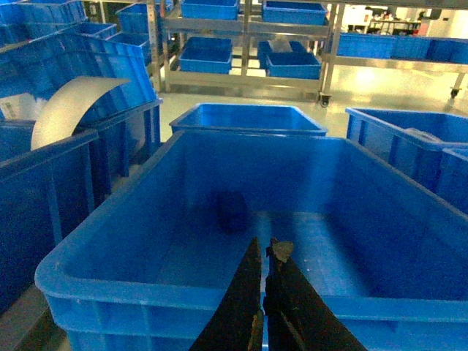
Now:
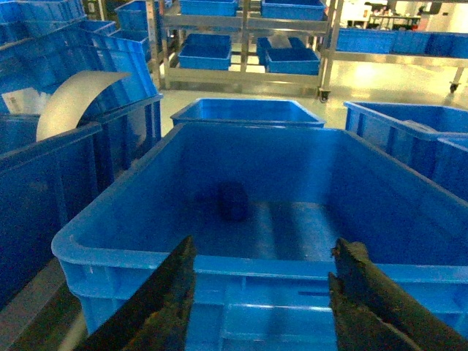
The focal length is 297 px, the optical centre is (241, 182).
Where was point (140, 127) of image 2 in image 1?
[139, 132]
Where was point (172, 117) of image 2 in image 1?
[171, 124]
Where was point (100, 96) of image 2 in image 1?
[97, 102]
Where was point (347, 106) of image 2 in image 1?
[349, 112]
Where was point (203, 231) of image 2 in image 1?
[201, 242]
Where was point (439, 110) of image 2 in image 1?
[441, 118]
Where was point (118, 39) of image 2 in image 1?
[117, 44]
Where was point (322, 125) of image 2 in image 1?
[324, 134]
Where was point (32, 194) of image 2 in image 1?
[24, 205]
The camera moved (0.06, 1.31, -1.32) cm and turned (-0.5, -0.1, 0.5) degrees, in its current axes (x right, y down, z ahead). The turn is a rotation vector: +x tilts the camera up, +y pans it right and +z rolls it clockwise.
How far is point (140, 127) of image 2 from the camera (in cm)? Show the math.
Same point in image 1: (139, 132)
Lens distortion: small
Corrected for the turn = (139, 132) rotated by (0.5, 0.1, -0.5) degrees = (139, 130)
Shift in y = 130 - 127 = 3 px, too small to triangulate
Depth ≈ 80.1 cm
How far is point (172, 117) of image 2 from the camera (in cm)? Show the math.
Same point in image 1: (171, 124)
Lens distortion: small
Corrected for the turn = (171, 124) rotated by (0.5, 0.1, -0.5) degrees = (171, 122)
Shift in y = 122 - 117 = 5 px, too small to triangulate
Depth ≈ 60.9 cm
